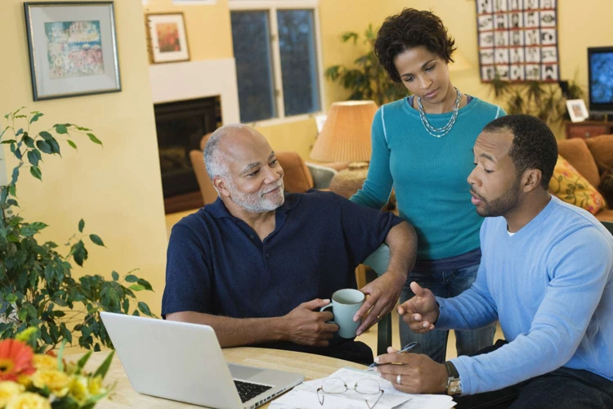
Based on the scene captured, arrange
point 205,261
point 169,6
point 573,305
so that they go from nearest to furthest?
point 573,305
point 205,261
point 169,6

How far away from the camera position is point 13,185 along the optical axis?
8.23 feet

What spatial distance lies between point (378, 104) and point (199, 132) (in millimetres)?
2038

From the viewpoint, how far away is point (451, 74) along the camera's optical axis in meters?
8.34

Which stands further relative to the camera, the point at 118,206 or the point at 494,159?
the point at 118,206

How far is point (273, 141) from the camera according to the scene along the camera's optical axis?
26.2 feet

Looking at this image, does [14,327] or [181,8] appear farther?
[181,8]

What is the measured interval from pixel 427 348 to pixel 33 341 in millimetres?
1377

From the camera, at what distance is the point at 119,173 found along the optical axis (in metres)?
3.17

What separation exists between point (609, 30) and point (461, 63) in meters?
1.37

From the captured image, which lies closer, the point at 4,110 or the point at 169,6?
the point at 4,110

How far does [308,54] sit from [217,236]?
6.57 metres

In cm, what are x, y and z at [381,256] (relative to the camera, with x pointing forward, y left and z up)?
(221, -21, -15)

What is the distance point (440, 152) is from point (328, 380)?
0.87 metres

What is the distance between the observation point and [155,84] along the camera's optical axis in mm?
6852

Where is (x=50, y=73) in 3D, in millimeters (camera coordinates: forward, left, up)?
(2904, 964, 494)

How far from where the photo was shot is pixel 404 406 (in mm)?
1438

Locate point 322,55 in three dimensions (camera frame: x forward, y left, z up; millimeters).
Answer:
(8383, -173, 1620)

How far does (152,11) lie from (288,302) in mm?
5262

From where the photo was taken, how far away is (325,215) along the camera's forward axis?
85.6 inches

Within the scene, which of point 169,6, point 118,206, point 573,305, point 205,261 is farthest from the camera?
point 169,6

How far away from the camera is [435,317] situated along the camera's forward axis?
6.02ft

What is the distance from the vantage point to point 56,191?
2.96m
